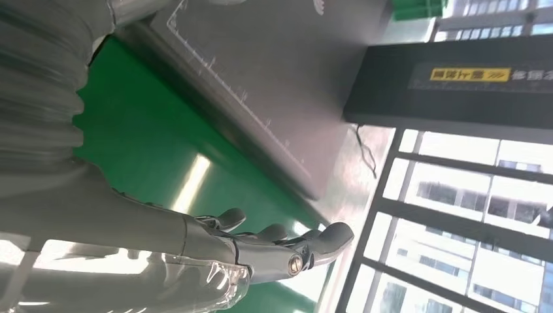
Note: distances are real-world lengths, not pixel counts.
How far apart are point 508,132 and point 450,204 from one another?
9.193 ft

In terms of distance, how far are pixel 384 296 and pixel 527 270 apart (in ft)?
3.614

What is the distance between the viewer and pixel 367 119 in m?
0.455

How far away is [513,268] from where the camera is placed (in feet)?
7.251

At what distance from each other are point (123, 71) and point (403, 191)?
3.117 meters

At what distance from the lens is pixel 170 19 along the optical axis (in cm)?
20.9

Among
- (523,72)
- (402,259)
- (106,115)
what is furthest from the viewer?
(402,259)

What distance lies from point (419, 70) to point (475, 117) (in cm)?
11.4

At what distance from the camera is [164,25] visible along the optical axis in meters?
0.206

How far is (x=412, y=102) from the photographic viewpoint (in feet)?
1.367

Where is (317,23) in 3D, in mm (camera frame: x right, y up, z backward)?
(54, 174, -371)

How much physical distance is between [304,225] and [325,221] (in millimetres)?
44

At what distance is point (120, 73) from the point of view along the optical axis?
26.4cm

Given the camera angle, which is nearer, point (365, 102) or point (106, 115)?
point (106, 115)

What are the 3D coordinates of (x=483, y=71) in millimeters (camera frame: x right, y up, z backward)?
(286, 117, -388)

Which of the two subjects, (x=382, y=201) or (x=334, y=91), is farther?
(x=382, y=201)

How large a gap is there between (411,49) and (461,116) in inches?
5.98

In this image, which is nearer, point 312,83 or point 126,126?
point 126,126

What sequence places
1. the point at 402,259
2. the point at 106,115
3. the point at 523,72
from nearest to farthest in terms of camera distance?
1. the point at 106,115
2. the point at 523,72
3. the point at 402,259

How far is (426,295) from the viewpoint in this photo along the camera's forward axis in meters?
2.381

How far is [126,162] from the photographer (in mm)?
283

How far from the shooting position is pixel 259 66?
11.60 inches

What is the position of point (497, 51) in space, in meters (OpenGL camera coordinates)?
(0.308, 0.147, -0.392)
